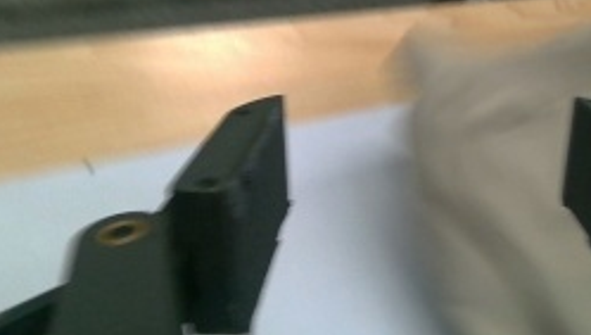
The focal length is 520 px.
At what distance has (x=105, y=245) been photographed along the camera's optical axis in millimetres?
72

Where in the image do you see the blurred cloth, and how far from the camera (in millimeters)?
(490, 236), 243 millimeters

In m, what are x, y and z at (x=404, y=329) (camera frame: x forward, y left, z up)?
(0.217, -0.046, -0.068)

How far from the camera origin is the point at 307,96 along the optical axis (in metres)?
0.316

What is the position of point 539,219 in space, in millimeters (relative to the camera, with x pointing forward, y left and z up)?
(250, -125, -27)

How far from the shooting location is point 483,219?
0.246 m

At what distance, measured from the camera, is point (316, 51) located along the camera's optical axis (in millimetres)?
341

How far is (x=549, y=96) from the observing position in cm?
30.9

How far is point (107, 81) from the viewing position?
302 mm

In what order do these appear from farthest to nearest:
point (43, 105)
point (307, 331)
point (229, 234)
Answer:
1. point (43, 105)
2. point (307, 331)
3. point (229, 234)

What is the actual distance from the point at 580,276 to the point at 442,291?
2.82 inches

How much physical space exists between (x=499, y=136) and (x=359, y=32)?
131 mm

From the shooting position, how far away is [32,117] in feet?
0.924

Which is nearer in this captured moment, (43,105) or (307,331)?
(307,331)

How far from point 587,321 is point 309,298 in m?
0.126

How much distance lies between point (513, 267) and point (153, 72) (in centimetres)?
22.4

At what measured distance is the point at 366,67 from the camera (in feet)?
1.111
